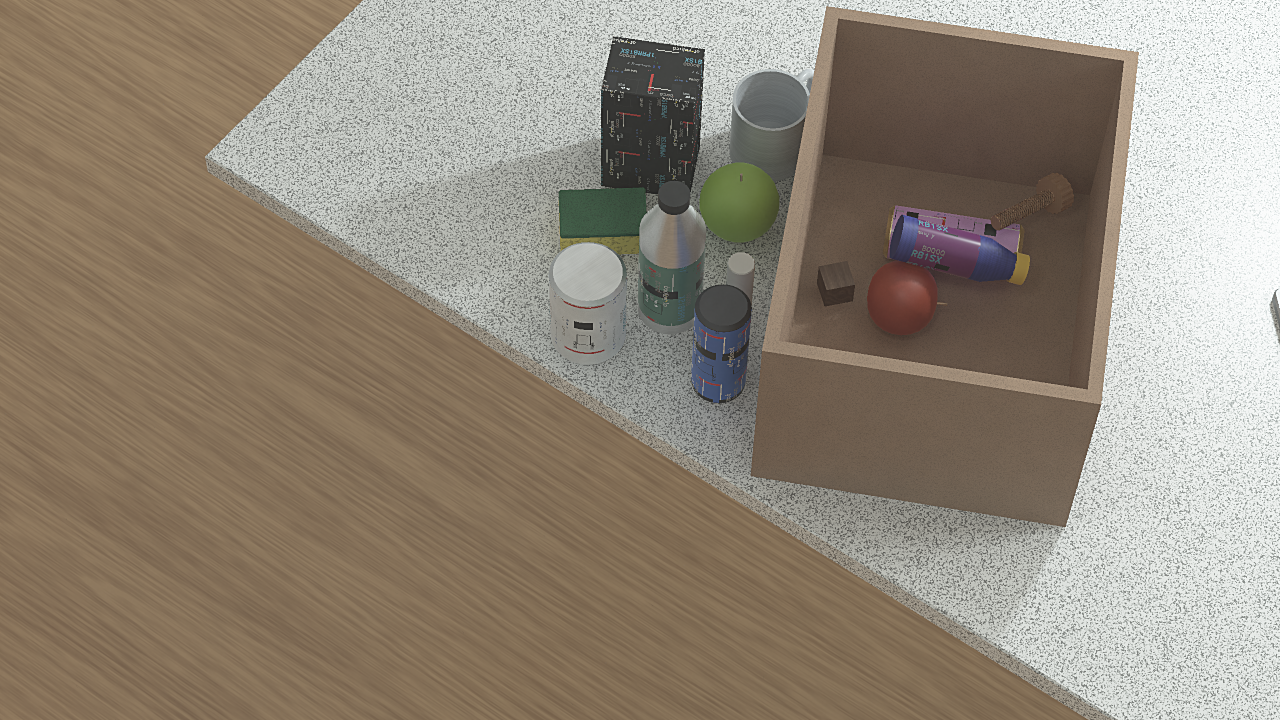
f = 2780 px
Prompt: Would you say the can at x=720, y=343 is wider than 0.04 meters? (Y/N)
Response: Y

Prompt: will need to grip the box at x=650, y=114, how wide is it
(Unit: metres) Just the number.
Response: 0.10

Prompt: For a two-finger grasp, how wide is the bottle at x=671, y=261? (Unit: metres) Just the number.
Response: 0.06

